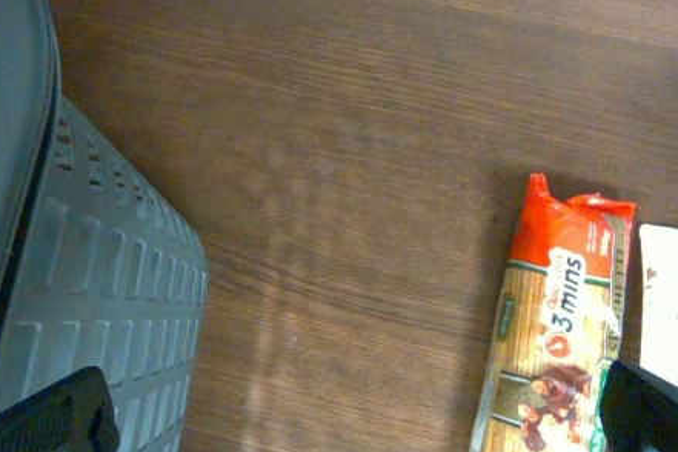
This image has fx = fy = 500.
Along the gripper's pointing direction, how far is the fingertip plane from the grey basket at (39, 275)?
approx. 55 mm
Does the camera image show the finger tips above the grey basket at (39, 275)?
no
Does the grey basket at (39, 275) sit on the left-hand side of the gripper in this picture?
yes
